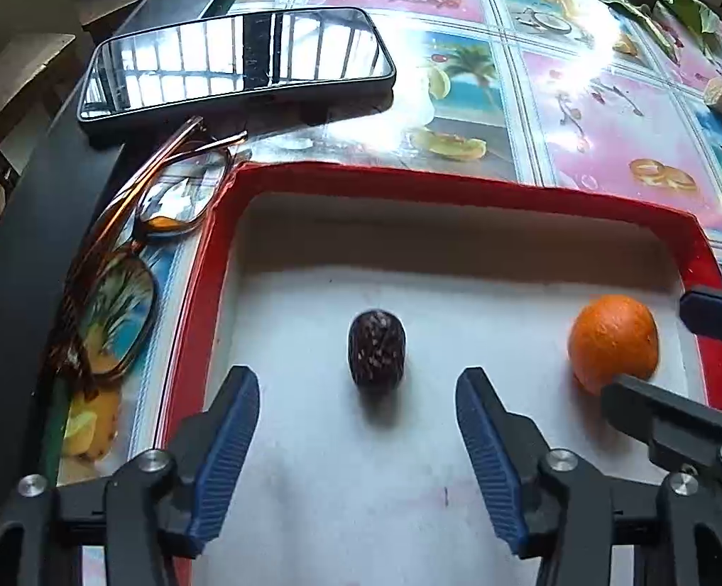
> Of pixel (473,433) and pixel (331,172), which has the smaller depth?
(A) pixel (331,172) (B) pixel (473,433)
B
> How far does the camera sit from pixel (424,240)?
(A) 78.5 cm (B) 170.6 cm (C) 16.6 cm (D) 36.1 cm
C
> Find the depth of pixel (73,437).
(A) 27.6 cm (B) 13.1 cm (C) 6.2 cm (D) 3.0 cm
B
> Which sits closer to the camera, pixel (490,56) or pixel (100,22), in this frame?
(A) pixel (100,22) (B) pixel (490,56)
B
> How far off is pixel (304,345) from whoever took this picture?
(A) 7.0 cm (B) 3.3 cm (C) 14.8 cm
C
